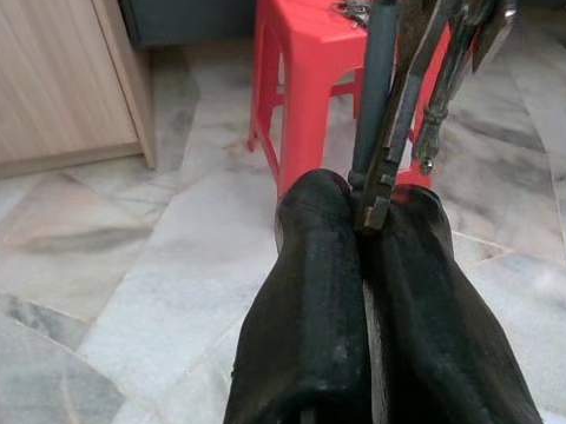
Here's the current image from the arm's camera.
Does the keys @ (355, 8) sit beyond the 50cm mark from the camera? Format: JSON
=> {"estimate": true}
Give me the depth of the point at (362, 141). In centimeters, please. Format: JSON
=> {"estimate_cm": 8.2}
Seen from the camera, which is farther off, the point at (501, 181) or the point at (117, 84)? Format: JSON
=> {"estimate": "point at (501, 181)"}
